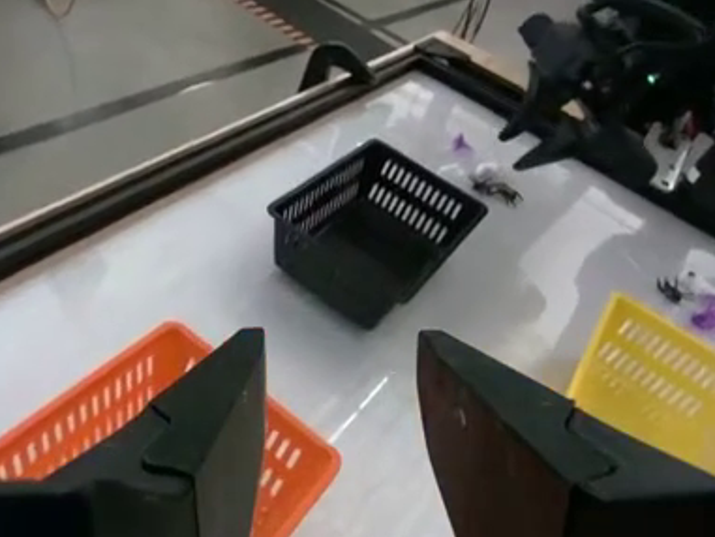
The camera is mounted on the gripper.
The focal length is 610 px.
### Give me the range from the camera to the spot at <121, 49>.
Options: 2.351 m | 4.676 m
2.351 m

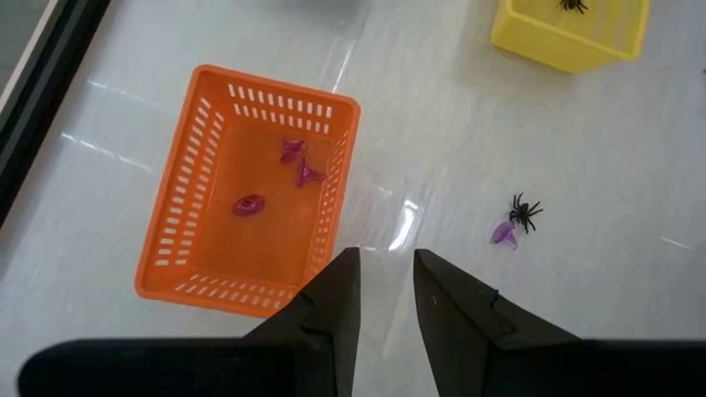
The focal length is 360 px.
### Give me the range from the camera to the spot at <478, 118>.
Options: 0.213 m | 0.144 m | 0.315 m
0.315 m

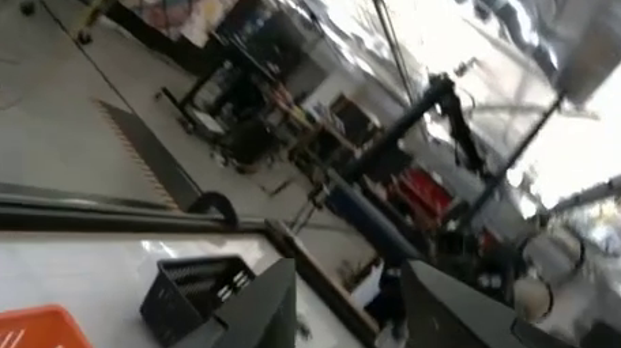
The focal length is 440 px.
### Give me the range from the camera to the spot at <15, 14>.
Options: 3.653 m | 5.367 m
3.653 m

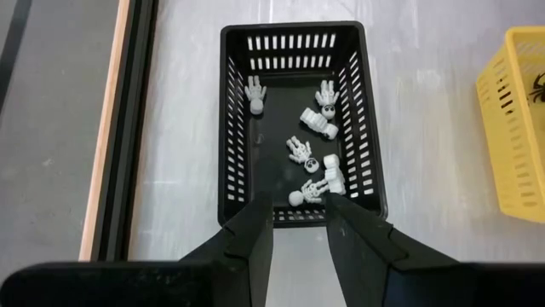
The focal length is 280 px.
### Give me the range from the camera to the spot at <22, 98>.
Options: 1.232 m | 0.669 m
1.232 m

